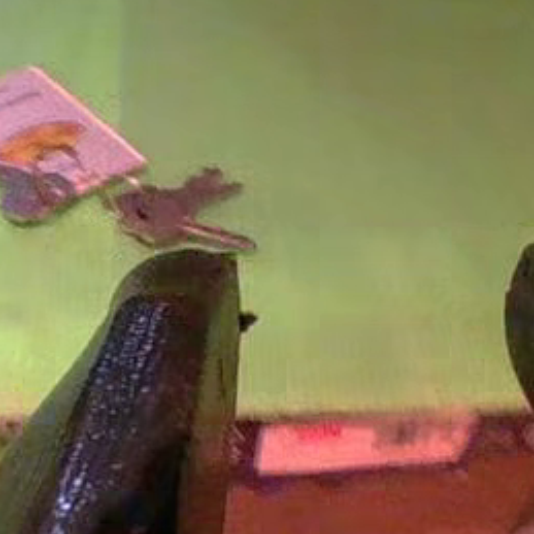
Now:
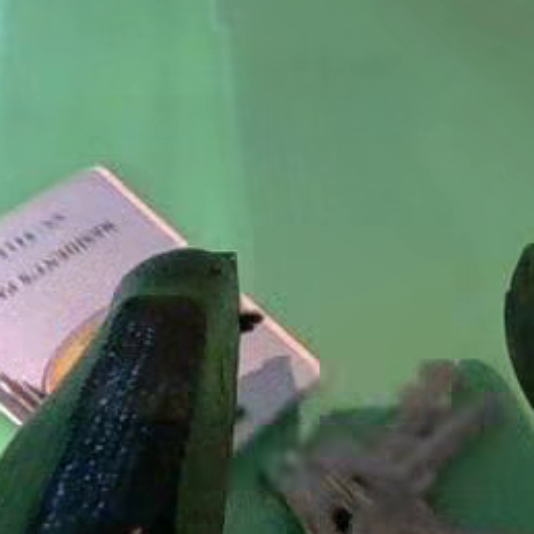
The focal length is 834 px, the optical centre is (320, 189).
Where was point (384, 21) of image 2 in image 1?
[220, 25]
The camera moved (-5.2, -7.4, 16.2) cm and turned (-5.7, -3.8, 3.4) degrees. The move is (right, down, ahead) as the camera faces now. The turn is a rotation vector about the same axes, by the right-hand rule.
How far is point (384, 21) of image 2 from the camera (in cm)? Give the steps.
Match in image 1: (220, 25)
Lens distortion: small
Without the rotation = (220, 25) rotated by (5.7, 3.8, -3.4) degrees = (262, -57)
Parallax in x = 262 − 384 = -122 px
Pixels from centre = 262 − 320 = -58 px
Depth = (focal length × move right − pixels from centre × move ahead) / parallax = (834 × (-5.2) − (-58) × 16.2) / (-122) = (-4336.8 − (-939.6)) / (-122) = -3397.2 / (-122) = 27.8 cm
